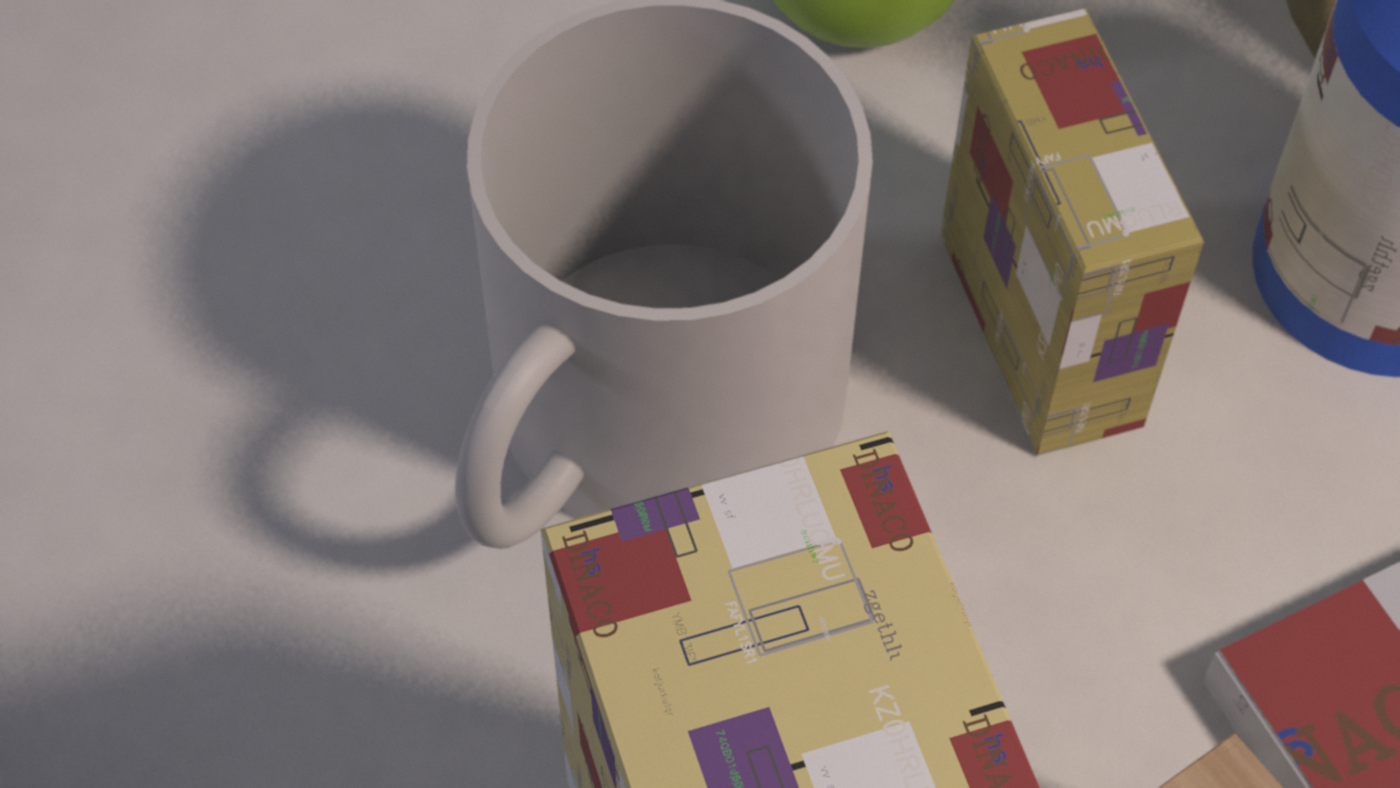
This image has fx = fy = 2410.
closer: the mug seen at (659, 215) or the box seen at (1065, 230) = The box
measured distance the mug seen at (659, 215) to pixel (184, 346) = 13 centimeters
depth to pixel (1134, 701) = 57 centimeters
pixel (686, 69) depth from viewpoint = 57 centimeters
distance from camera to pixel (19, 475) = 60 centimeters
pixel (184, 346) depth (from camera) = 62 centimeters
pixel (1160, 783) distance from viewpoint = 56 centimeters
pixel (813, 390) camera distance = 56 centimeters
